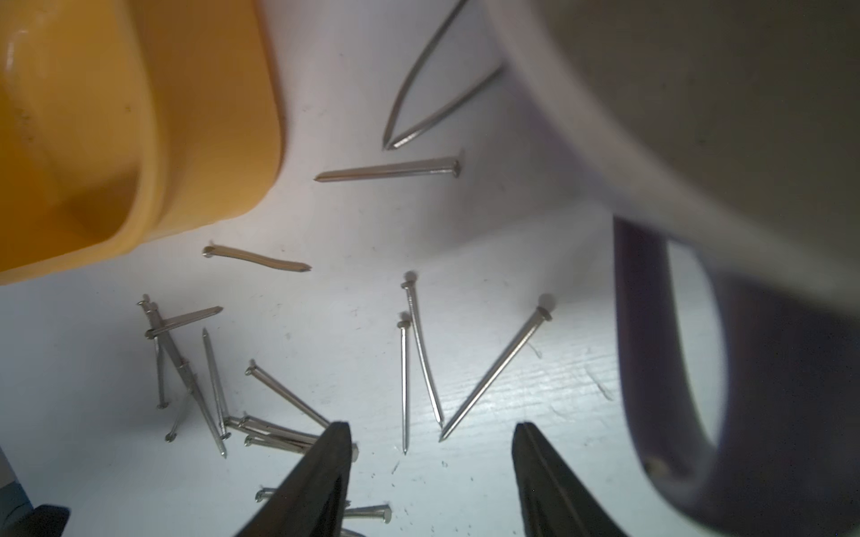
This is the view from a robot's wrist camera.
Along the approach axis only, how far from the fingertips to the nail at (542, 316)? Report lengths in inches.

roughly 1.9 inches

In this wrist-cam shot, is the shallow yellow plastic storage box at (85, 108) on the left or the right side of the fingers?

left

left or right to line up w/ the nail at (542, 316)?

right

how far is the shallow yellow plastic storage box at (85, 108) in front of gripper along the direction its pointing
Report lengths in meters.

roughly 0.155 meters

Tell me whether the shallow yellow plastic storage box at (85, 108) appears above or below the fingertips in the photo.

above

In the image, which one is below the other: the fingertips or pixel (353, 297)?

the fingertips

